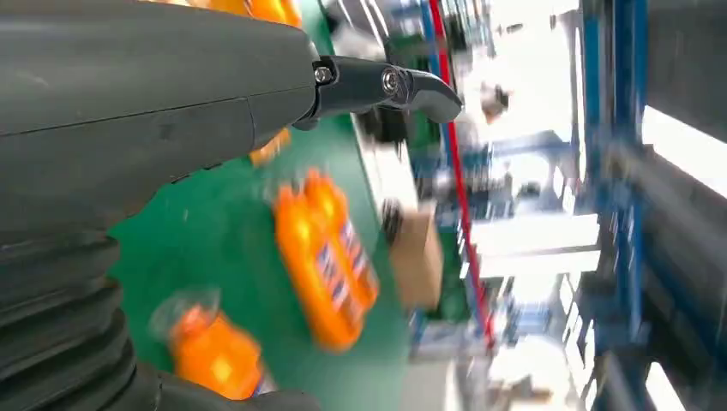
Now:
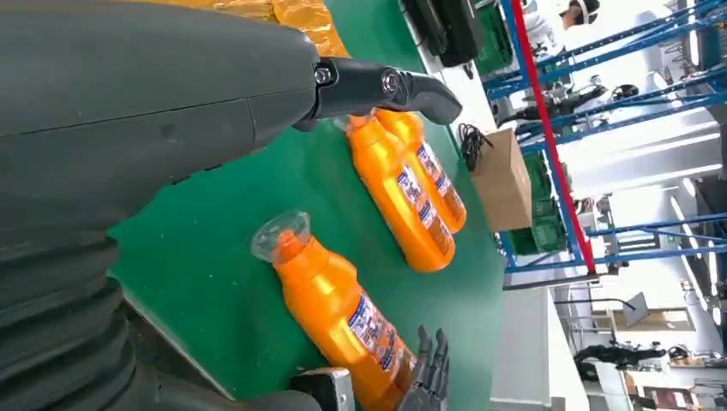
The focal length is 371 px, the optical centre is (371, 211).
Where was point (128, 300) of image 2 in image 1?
hidden
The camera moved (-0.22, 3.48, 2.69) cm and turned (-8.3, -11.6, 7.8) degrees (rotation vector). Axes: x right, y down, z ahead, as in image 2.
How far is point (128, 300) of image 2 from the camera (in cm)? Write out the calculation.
Match in image 1: hidden, so can't triangulate
Depth ≈ 26.3 cm
